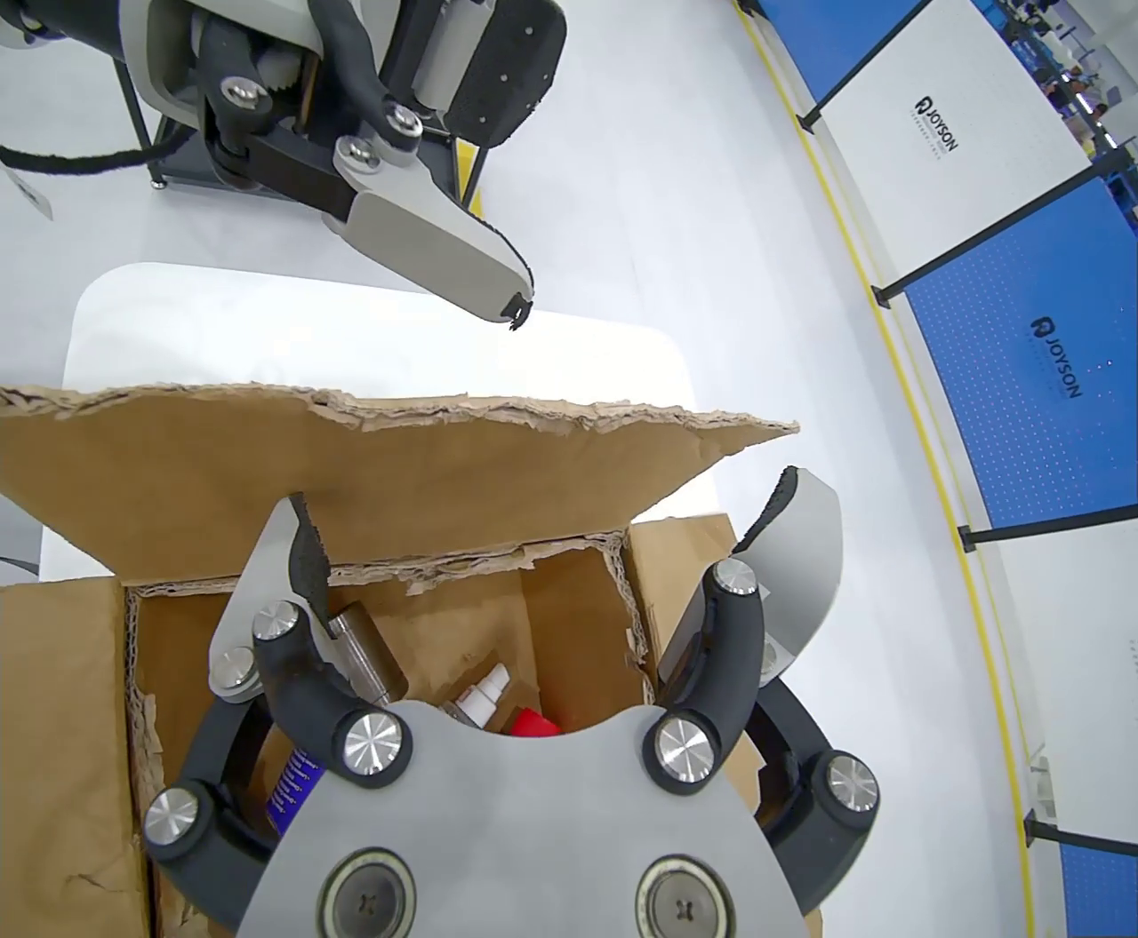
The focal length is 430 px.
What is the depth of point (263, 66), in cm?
9.2
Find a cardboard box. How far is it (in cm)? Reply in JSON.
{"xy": [569, 620], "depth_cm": 29.9}
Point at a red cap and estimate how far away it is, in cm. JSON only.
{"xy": [534, 721], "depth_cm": 31.1}
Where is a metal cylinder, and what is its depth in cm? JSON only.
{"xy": [365, 654], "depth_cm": 27.8}
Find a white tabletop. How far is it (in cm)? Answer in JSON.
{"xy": [178, 327], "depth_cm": 32.3}
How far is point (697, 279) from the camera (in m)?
1.714
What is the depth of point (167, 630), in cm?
17.5
